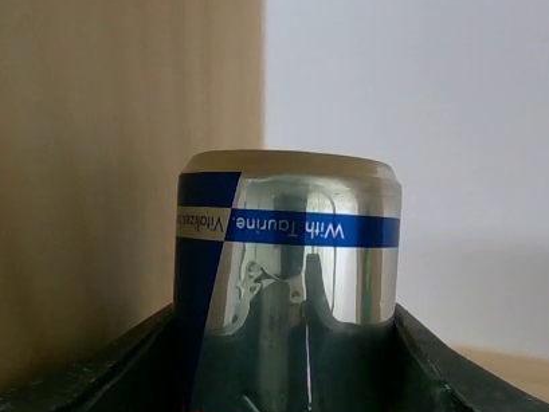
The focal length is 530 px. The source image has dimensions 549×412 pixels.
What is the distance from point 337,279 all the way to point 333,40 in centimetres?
32.6

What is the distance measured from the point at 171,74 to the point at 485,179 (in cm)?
30.8

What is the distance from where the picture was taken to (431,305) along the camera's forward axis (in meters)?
0.454

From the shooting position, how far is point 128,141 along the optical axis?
0.138m

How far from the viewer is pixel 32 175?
105mm

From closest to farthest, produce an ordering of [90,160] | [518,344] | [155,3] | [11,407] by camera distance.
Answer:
[11,407] → [90,160] → [155,3] → [518,344]

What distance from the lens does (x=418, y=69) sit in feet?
1.273

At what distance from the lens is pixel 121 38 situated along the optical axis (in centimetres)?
13.1

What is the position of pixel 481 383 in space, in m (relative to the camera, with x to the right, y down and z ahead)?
(0.035, 0.030, 0.085)

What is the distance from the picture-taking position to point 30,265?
107 millimetres

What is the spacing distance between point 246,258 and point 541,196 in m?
0.353

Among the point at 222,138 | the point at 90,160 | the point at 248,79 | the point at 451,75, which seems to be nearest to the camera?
the point at 90,160

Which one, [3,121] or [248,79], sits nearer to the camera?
[3,121]

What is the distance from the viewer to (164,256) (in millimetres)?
166

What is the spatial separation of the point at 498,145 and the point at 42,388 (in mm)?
373

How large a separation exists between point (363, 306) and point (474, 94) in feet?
1.038

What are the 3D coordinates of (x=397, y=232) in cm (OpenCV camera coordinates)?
(2.9, 0.6, 12.1)

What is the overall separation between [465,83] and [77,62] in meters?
0.325

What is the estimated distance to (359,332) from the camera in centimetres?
10.8

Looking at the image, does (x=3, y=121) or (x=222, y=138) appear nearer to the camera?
(x=3, y=121)

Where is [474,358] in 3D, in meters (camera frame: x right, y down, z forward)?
(0.109, 0.083, 0.276)

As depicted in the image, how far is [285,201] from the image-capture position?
104 millimetres

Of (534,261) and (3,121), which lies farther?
(534,261)
